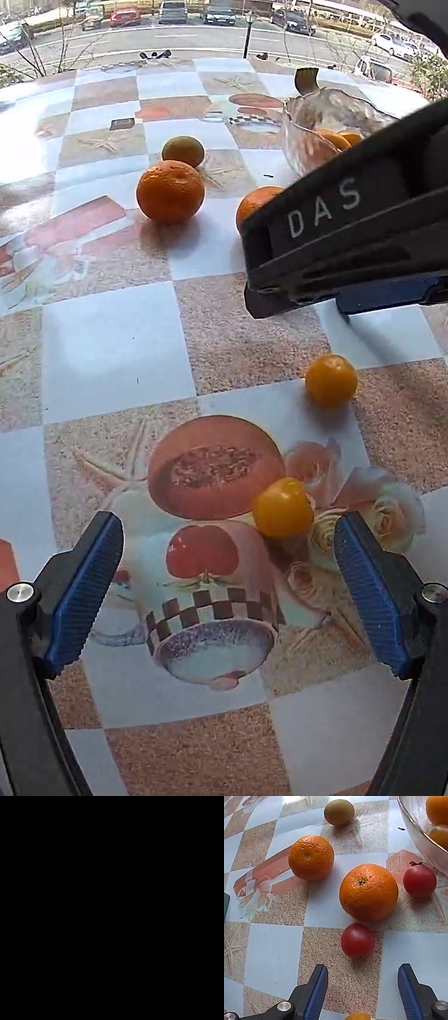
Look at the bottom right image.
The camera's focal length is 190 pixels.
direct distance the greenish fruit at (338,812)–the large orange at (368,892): 4 in
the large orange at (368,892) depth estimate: 4 in
